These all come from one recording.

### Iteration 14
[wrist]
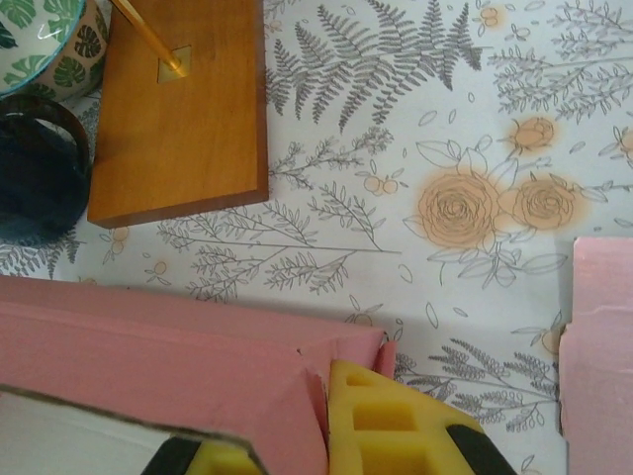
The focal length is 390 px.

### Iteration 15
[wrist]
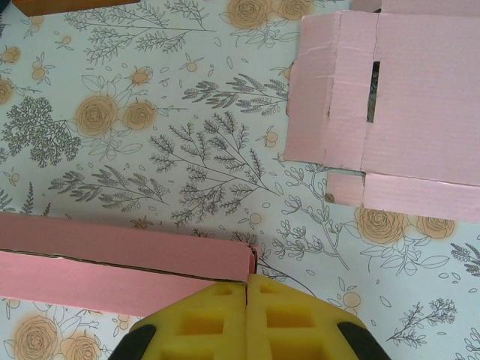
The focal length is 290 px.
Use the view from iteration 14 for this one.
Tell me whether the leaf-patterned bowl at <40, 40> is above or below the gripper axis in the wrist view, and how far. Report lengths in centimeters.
A correction of 8.5 centimetres up.

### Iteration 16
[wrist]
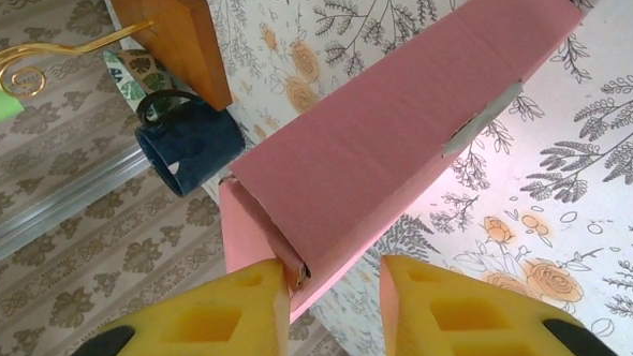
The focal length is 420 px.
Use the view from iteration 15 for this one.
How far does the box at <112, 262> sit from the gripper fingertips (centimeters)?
4.9 centimetres.
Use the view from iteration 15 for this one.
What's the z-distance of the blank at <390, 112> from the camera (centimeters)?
It's about 22.9 centimetres away.
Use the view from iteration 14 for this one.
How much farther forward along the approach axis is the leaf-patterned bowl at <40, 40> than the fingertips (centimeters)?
Approx. 28.1 centimetres.
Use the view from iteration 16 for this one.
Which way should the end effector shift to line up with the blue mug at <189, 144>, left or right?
For the blue mug at <189, 144>, it's left.
